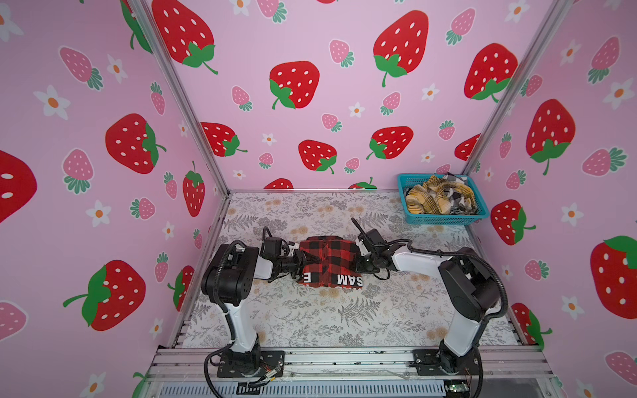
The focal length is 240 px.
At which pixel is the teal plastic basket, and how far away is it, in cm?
(428, 199), 105.8 cm
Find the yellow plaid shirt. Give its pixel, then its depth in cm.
(431, 197), 105.9 cm
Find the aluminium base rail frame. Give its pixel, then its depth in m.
(166, 372), 0.744 m
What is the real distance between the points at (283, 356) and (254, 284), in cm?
27.8
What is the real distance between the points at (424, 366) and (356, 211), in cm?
65.4
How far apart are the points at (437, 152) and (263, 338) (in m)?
1.044
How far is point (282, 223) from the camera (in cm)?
111.0
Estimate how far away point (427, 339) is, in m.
0.803
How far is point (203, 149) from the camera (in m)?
1.036
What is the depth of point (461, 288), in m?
0.489
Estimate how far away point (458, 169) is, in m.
1.174
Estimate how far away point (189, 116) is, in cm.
92.2
